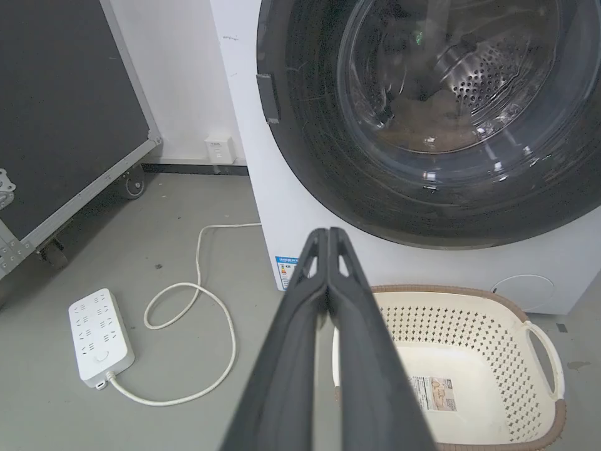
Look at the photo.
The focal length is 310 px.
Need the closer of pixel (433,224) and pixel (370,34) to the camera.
pixel (370,34)

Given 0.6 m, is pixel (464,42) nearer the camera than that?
yes

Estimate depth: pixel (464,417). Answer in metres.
Approximately 0.482 m.

